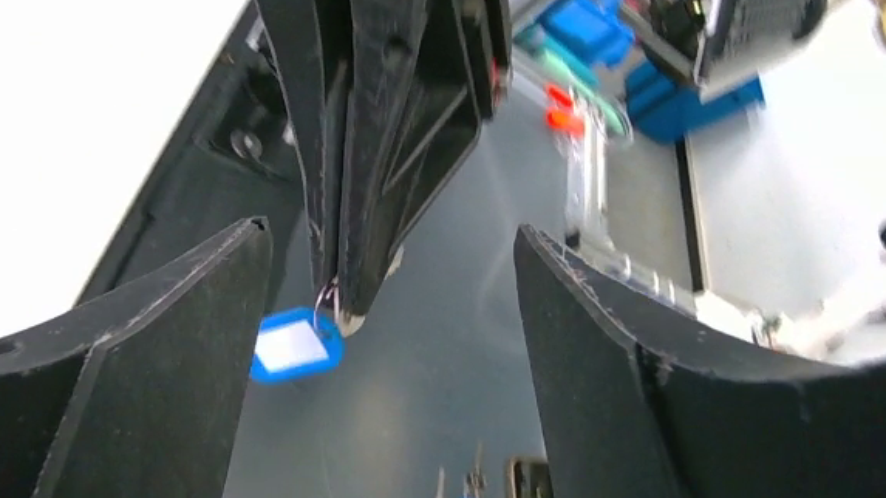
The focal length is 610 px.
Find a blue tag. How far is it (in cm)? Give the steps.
Location: (294, 350)
Edge pixels: (285, 310), (301, 376)
Span in the image = sqrt((301 - 285)**2 + (376 - 310)**2) = 68 px
Real span ~ 2.1 cm
Distance = focal length * real span / span in the image = 610 * 2.1 / 68 = 18.8 cm
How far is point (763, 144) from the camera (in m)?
2.582
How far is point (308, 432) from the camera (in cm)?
54.4
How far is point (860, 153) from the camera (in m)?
2.232
